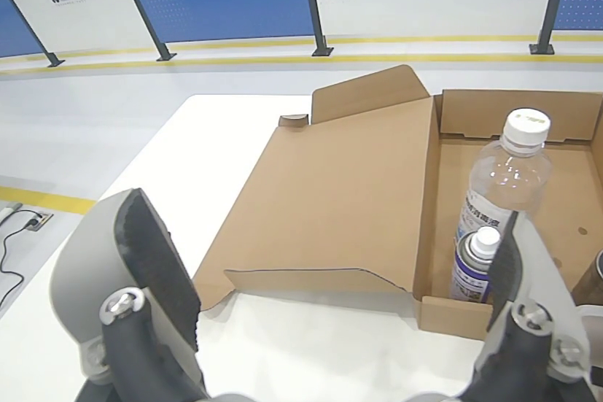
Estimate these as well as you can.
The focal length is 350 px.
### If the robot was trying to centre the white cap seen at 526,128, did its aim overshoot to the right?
no

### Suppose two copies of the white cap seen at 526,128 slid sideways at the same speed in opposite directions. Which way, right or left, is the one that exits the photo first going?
right

